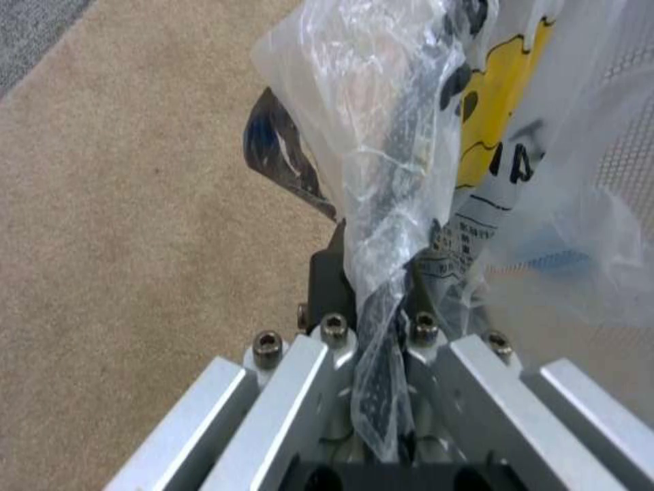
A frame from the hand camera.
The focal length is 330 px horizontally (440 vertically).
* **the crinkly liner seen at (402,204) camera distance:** 100 mm
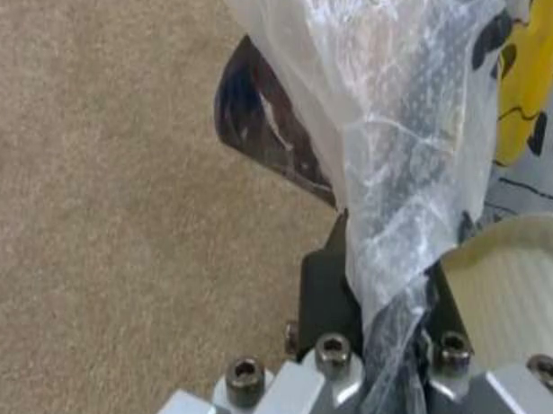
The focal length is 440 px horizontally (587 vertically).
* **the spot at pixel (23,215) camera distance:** 367 mm
